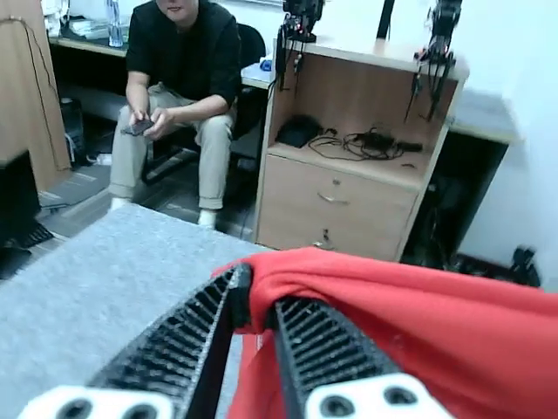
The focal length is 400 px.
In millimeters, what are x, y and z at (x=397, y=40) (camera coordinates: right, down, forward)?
(439, -567, 1367)

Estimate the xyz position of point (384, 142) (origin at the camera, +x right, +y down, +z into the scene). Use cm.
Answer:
(41.5, -22.7, 142.7)

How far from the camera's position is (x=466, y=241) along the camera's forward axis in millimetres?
1463

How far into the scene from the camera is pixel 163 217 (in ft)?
2.501

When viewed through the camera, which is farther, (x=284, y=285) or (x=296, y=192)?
(x=296, y=192)

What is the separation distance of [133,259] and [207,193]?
0.949m

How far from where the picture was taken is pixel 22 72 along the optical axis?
5.150 ft

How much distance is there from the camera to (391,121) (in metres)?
1.387

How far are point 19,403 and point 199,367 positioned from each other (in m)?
0.483

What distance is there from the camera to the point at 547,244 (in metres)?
1.212

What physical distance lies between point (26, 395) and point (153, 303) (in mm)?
184

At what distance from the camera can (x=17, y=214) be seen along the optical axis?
150.3 cm

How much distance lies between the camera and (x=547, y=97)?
1194 millimetres

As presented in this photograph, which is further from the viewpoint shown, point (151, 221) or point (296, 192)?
point (296, 192)

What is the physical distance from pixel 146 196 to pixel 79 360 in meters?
1.461

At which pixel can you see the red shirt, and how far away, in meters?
(418, 324), 0.122 meters

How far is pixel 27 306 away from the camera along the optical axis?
0.559 meters

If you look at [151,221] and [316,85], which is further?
[316,85]
